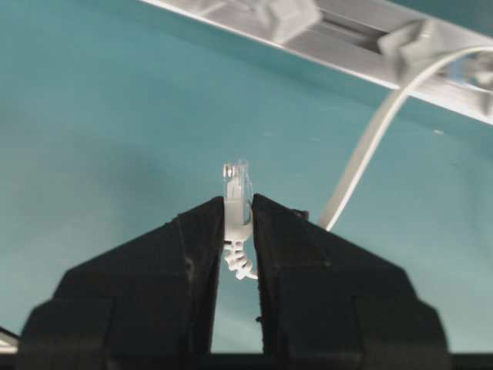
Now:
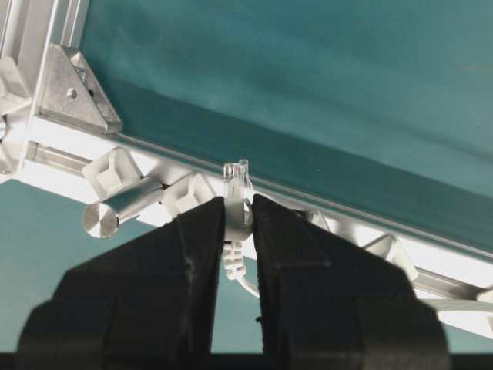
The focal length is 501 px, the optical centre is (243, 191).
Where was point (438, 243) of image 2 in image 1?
out of view
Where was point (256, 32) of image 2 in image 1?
out of view
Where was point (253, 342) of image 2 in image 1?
[175, 124]
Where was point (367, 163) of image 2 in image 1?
out of view
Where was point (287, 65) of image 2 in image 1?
out of view
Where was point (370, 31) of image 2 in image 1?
out of view
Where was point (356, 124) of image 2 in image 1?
out of view
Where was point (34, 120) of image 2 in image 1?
out of view
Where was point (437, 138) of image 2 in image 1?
out of view
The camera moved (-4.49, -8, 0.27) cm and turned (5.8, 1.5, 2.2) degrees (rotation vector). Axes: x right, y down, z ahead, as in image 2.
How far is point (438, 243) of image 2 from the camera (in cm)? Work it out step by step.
Match in image 1: out of view, so can't triangulate
Estimated depth ≈ 19.7 cm
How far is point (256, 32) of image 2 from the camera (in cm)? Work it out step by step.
Match in image 1: out of view, so can't triangulate
Estimated depth ≈ 21.9 cm
